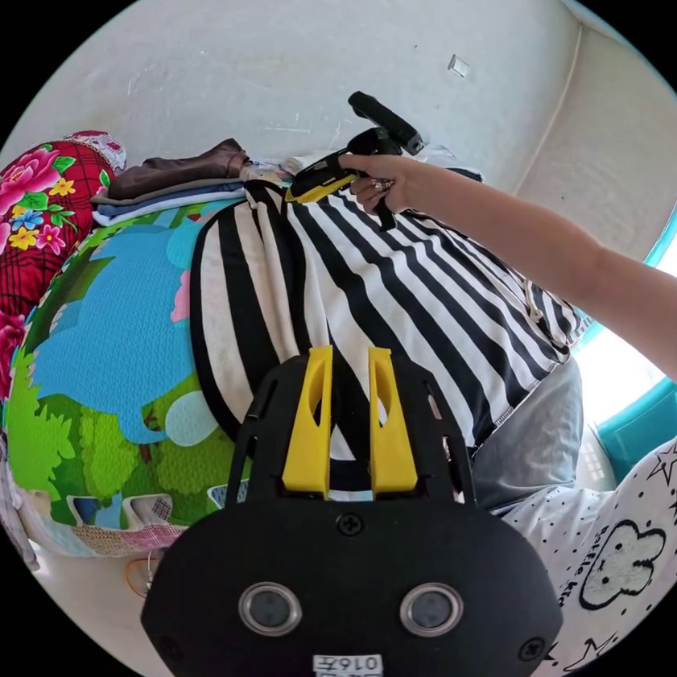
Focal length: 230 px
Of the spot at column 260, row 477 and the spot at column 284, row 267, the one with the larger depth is the spot at column 284, row 267.
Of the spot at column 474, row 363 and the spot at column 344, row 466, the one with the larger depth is the spot at column 474, row 363.
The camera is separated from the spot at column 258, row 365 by 26.3 cm.
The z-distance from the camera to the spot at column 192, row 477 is 17.7 cm.
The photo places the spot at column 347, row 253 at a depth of 45.6 cm.
